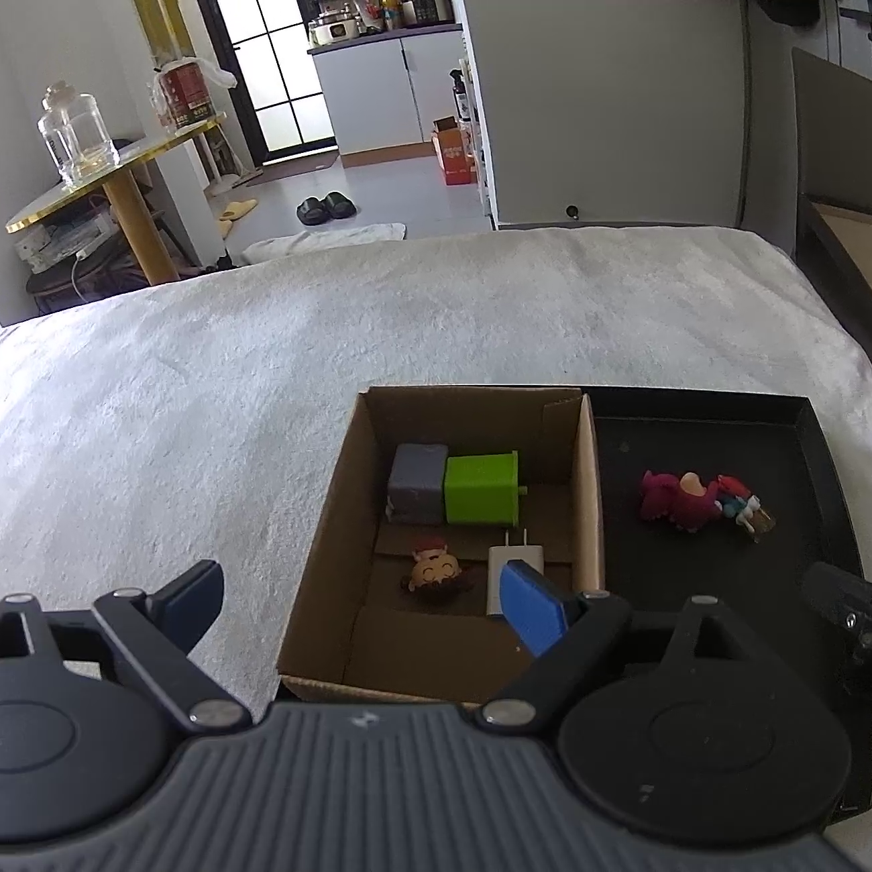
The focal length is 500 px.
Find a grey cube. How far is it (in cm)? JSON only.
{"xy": [416, 482], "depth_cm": 32.6}
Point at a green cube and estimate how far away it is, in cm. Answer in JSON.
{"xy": [483, 492], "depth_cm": 30.7}
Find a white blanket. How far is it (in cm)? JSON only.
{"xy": [84, 452], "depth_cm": 53.8}
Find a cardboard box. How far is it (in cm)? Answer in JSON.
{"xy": [360, 637], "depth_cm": 30.6}
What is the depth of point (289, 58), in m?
2.336
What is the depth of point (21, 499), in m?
0.510
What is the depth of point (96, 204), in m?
1.326
